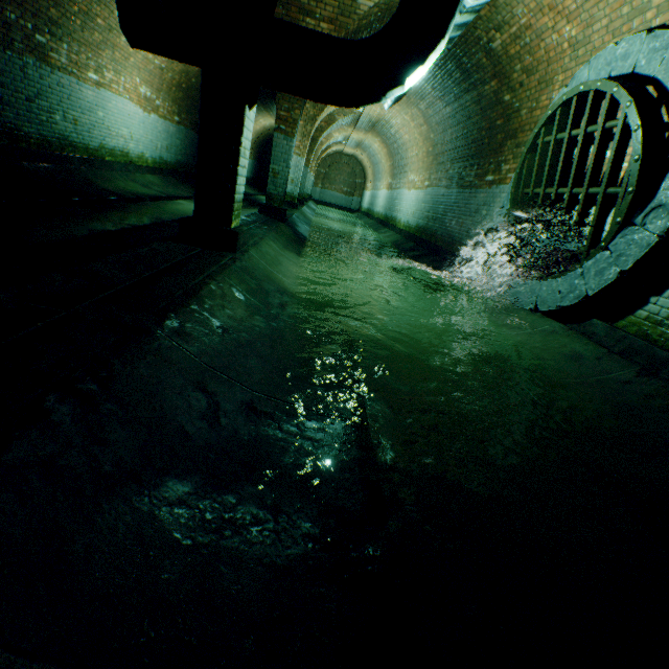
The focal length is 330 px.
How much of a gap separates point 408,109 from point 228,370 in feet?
43.4

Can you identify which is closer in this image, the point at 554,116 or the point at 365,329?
the point at 365,329

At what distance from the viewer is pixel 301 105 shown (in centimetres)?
743

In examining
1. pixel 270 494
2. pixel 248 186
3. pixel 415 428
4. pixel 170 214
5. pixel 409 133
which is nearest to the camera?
pixel 270 494

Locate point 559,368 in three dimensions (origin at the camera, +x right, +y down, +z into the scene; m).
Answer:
(2.47, 0.37, 3.67)

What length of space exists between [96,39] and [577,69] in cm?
992

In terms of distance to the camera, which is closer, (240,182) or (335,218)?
(240,182)

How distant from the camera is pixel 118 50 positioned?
8.49 m

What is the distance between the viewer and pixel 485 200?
7.66 m

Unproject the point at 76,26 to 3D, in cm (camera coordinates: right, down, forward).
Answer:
(-546, -653, 709)

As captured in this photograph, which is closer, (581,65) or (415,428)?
(415,428)

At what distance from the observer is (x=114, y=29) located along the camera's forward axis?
8.02 meters

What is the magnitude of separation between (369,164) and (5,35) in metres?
22.9

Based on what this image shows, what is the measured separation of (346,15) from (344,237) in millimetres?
6624

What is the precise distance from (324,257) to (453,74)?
5.74 metres

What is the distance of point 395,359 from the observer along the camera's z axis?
11.0 ft

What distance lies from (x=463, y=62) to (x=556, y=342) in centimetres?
690

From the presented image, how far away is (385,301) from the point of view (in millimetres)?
5309

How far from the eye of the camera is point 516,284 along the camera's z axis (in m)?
5.45

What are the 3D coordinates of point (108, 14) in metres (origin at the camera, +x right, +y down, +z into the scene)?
(-5.13, -7.27, 7.59)

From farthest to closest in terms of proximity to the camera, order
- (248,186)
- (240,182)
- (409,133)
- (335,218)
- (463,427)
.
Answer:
(248,186) > (335,218) > (409,133) > (240,182) > (463,427)

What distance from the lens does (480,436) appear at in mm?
2430

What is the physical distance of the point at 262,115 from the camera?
67.7 feet
